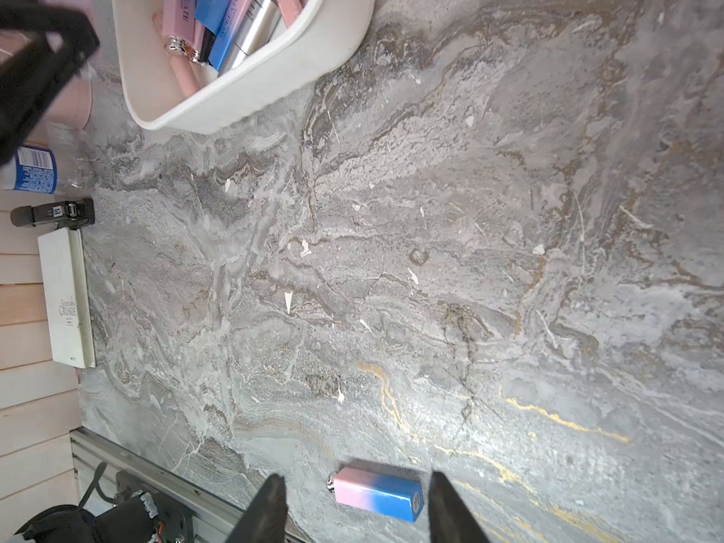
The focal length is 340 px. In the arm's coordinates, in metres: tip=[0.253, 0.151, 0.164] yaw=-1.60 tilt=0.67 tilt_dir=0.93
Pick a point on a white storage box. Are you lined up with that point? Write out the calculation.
White storage box: at (319, 43)
Where the gripper would land if lowered straight down: (488, 362)
Error right in the image ≈ -0.102 m
Error up in the image ≈ 0.191 m
Image right, in the arm's axes = (cos(yaw), sin(yaw)) = (cos(-1.60), sin(-1.60)) = (-0.029, -1.000)
Image up, in the arm's axes = (-sin(yaw), cos(yaw)) = (1.000, -0.029)
Move = error right * image right + error up * image up = -0.102 * (-0.029, -1.000) + 0.191 * (1.000, -0.029) = (0.194, 0.096) m
Target = tip + move = (0.253, 0.151) + (0.194, 0.096) = (0.447, 0.247) m
Length of the move = sqrt(0.194^2 + 0.096^2) = 0.216 m
Lined up (within 0.02 m)? 0.216 >= 0.02, so no
